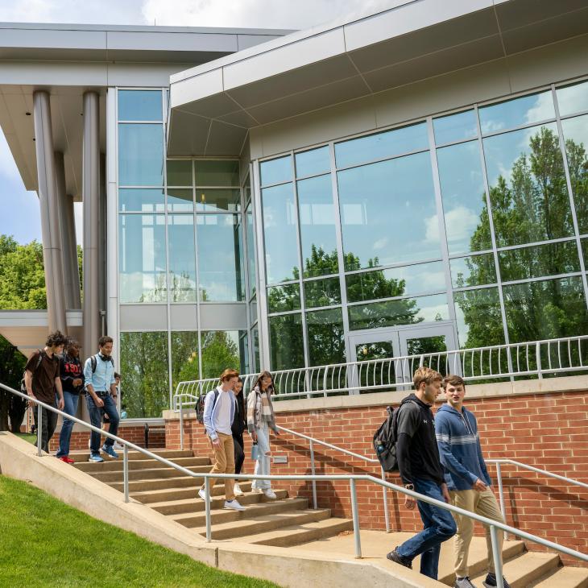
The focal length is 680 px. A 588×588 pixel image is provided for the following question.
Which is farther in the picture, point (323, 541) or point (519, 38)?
point (519, 38)

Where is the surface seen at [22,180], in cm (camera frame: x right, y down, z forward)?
(-1057, -445, 2638)

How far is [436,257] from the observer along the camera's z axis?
596 inches

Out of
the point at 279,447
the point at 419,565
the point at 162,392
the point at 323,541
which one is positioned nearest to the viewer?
the point at 419,565

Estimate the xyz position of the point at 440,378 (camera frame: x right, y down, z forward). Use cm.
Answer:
(128, 74, 591)

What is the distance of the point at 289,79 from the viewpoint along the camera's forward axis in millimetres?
15586

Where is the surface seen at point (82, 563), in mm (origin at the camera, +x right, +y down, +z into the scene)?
(-1948, 2482, 6230)

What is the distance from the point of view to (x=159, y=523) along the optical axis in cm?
721

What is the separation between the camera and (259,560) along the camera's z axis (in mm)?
6441

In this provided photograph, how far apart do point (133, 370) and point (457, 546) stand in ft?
43.3

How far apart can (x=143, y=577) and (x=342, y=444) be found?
472cm

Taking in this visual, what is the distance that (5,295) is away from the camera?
132 feet

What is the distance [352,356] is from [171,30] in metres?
10.8

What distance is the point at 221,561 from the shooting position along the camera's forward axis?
6.64 m

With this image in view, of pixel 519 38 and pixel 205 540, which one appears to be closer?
pixel 205 540

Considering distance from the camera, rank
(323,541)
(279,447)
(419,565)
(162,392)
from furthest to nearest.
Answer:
(162,392)
(279,447)
(323,541)
(419,565)

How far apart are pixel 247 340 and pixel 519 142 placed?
344 inches

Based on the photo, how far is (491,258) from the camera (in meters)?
14.6

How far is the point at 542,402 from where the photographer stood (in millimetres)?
8656

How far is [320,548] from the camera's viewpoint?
7.83 meters

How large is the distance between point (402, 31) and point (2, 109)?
1327 cm

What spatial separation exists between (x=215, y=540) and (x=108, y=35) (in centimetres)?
1601

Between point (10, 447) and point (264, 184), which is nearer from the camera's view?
point (10, 447)
